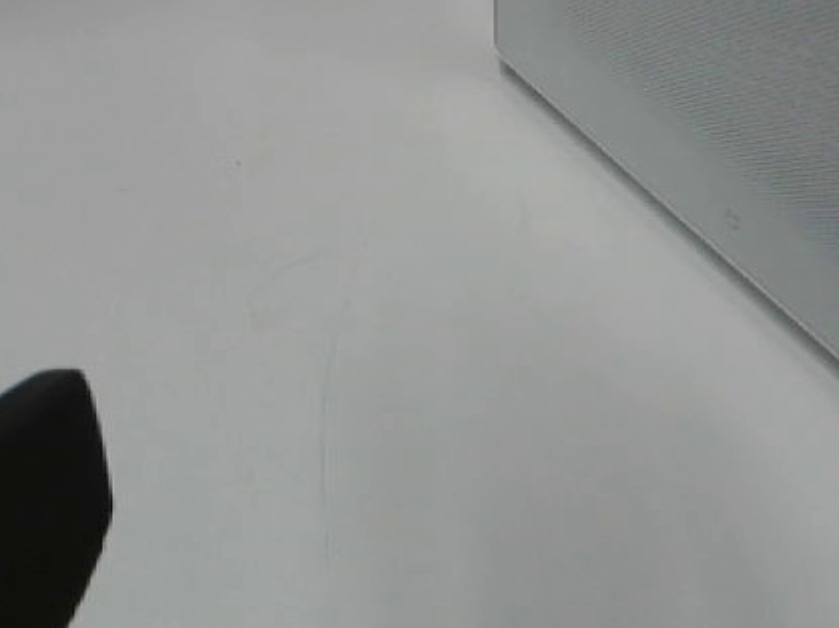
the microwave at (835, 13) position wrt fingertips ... Right 0.12 meters; up 0.02 meters; forward 0.23 meters
